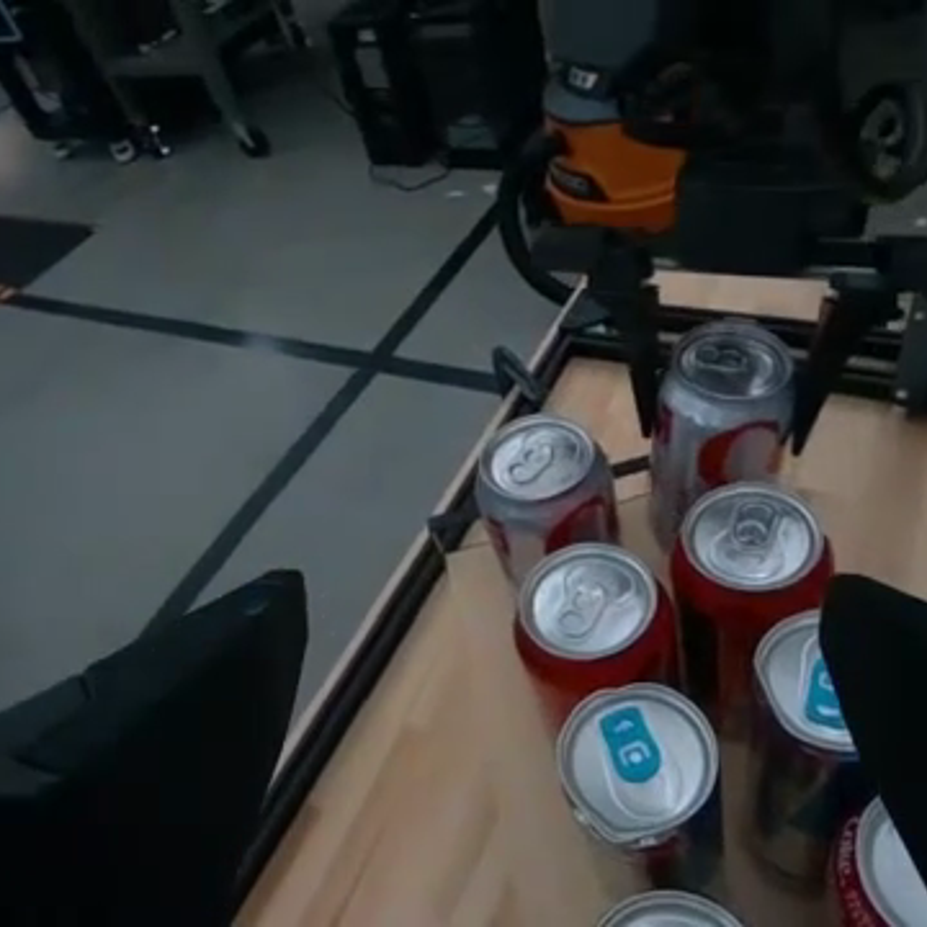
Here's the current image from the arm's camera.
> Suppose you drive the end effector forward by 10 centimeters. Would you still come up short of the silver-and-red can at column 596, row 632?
Yes.
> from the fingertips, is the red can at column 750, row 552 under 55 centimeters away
Yes.
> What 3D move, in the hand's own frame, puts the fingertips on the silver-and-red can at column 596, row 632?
The gripper should go 1.1 inches to the right, 4.4 inches down and 7.1 inches forward.
